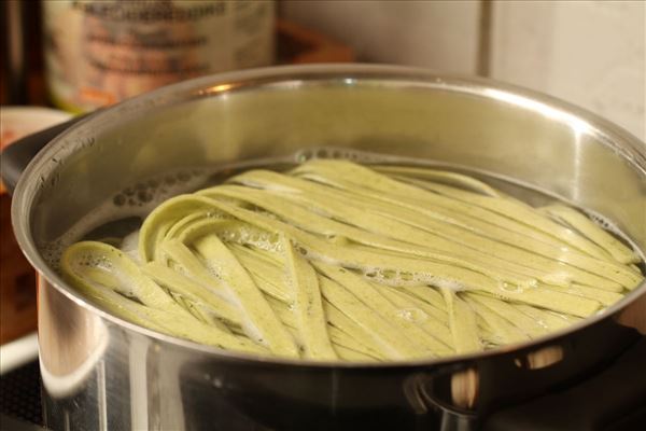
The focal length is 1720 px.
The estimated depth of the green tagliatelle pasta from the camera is 63.3 centimetres.
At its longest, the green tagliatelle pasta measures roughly 21.0 centimetres.
